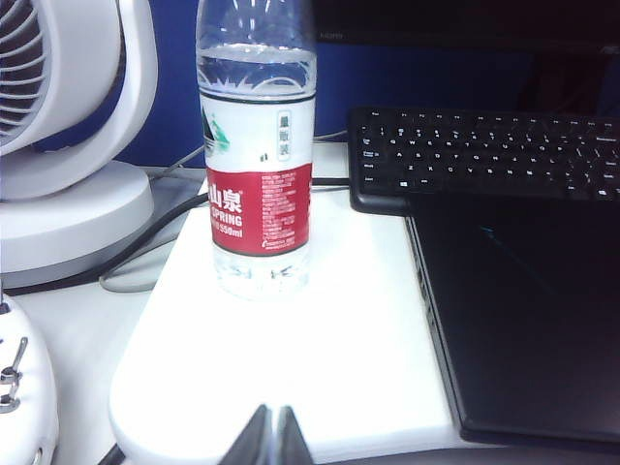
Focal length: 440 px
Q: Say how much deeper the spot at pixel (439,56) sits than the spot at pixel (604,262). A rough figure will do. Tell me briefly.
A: Estimated 27 centimetres.
